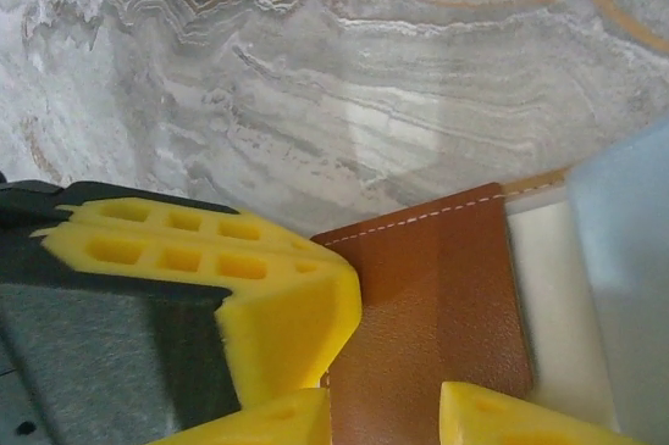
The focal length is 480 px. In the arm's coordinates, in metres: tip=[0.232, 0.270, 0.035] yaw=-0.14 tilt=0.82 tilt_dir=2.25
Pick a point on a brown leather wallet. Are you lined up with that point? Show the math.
Brown leather wallet: at (440, 323)
Going straight down, the gripper lands at: (434, 388)
Offset right in the picture ≈ 0.002 m
Offset up in the picture ≈ 0.014 m
Picture right, in the arm's axes = (cos(yaw), sin(yaw)) = (cos(-0.14), sin(-0.14)) = (0.990, -0.140)
Picture up, in the arm's axes = (-sin(yaw), cos(yaw)) = (0.140, 0.990)
Move = offset right · picture right + offset up · picture up = 0.002 · (0.990, -0.140) + 0.014 · (0.140, 0.990) = (0.004, 0.014) m
Target = tip + move = (0.232, 0.270) + (0.004, 0.014) = (0.236, 0.284) m
Length of the move = √(0.004² + 0.014²) = 0.015 m
Lined up (within 0.02 m)? 0.015 < 0.02, so yes
